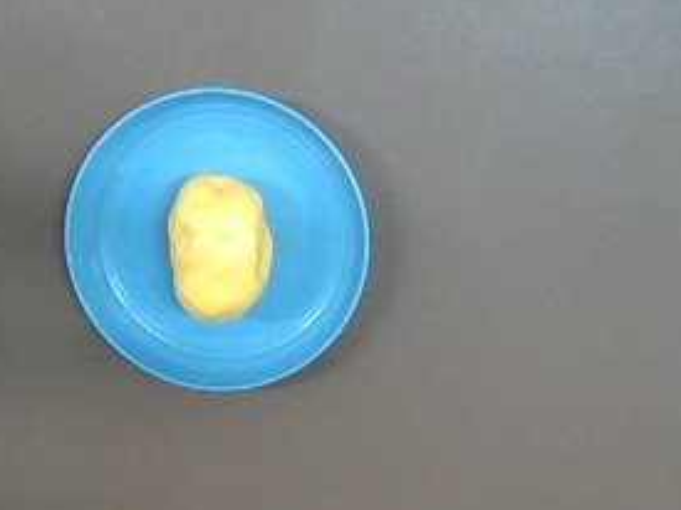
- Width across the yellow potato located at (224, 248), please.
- roughly 6.2 cm
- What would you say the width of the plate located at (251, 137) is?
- roughly 19.8 cm
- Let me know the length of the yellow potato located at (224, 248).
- roughly 9.0 cm
